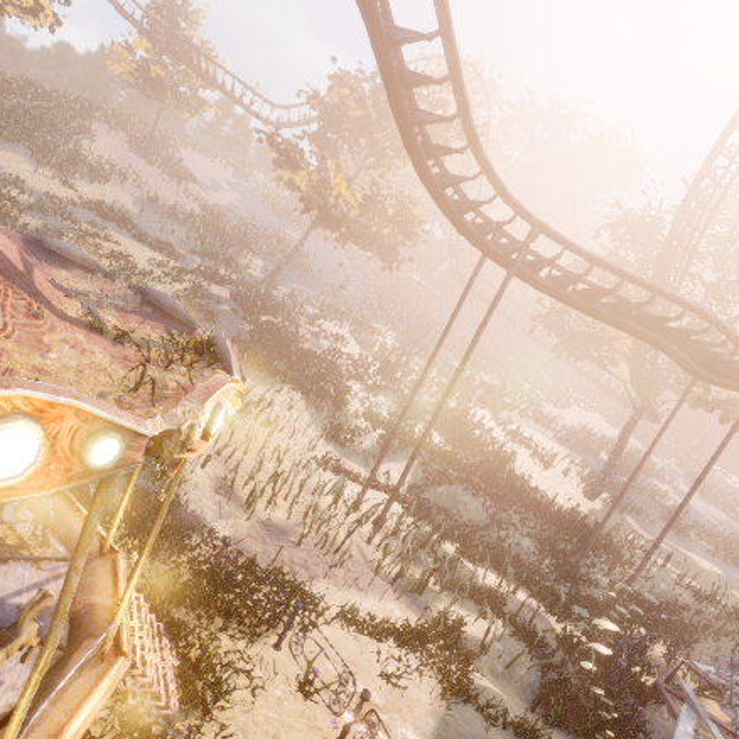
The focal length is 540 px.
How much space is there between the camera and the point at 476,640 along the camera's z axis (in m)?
13.7

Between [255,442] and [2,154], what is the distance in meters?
28.8

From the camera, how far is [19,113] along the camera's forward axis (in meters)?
38.6

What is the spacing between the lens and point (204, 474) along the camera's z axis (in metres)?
13.8

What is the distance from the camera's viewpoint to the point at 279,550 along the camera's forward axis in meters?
12.2

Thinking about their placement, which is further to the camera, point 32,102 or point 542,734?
point 32,102

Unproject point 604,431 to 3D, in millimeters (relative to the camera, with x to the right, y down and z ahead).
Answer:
(23114, 6434, 57105)

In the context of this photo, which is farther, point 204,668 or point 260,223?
point 260,223

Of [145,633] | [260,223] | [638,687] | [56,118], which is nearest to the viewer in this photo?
[145,633]

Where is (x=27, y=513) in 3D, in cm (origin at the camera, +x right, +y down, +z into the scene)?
(-524, 221, 754)

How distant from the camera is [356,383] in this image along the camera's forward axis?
31054 millimetres

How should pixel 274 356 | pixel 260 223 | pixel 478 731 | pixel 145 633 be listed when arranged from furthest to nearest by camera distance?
pixel 260 223, pixel 274 356, pixel 478 731, pixel 145 633

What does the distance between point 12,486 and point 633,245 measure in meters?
33.8

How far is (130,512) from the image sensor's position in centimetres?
1068

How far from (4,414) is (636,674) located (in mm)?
18314

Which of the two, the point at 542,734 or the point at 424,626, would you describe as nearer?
the point at 542,734

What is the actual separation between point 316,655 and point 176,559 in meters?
3.79

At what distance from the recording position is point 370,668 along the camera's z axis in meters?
10.2

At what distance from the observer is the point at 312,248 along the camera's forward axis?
186 feet

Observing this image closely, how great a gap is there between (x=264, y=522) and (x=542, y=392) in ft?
165

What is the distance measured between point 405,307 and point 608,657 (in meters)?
41.2

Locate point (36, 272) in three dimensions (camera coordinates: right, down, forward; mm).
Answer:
(-3548, -1029, 5437)

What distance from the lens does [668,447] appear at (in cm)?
6491
